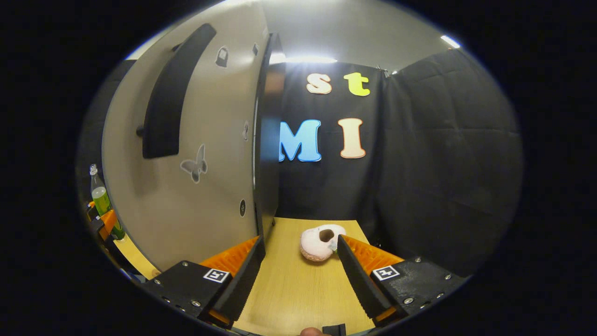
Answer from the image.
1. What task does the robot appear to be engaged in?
The gripper appears to be approaching or grasping a pale, rounded object on the wooden surface.
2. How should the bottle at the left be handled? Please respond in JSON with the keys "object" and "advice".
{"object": "bottle", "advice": "Grip it firmly but gently around the body and keep it upright to avoid dropping or spilling it."}
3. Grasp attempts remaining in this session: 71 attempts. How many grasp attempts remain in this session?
There are 71 grasp attempts remaining in this session.
4. Depth to the spot at pixel (x=321, y=242), please. (Unit: centimeters)
45.2 centimeters
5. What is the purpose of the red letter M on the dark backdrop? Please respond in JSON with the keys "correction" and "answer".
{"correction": "The letter M is blue, not red.", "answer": "It appears to be a decoration, although its exact purpose cannot be determined from the photo."}
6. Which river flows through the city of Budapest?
The Danube flows through the city of Budapest.
